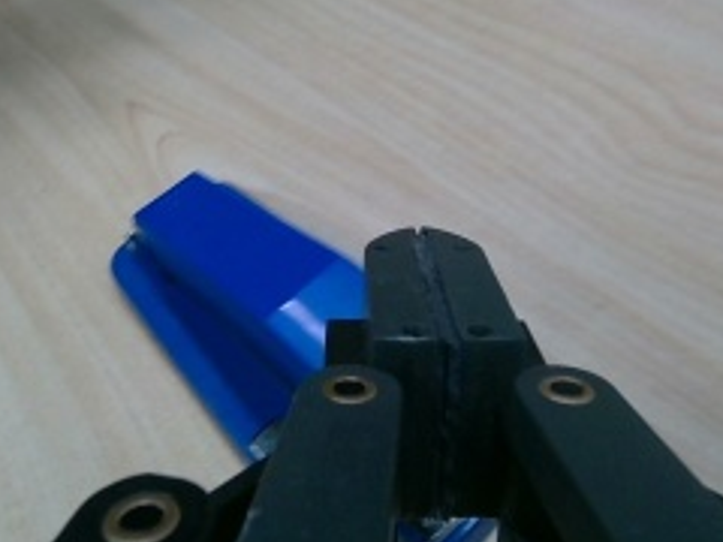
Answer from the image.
[request] What's the depth of the stapler near 242,278 in this frame? Tell me briefly.
[reply] The stapler near 242,278 sits about 17.8cm away.
[request] Quick one: depth of the spot at 610,64? Tell me briefly.
[reply] Its depth is about 23.6cm.
[request] please estimate depth for the spot at 607,329
Tell me briefly.
[reply] Depth: 17.5cm.
[request] ok so the spot at 73,435 and the spot at 652,103, which one is further away from the camera in this shot
Tell me briefly.
[reply] That's the spot at 652,103.
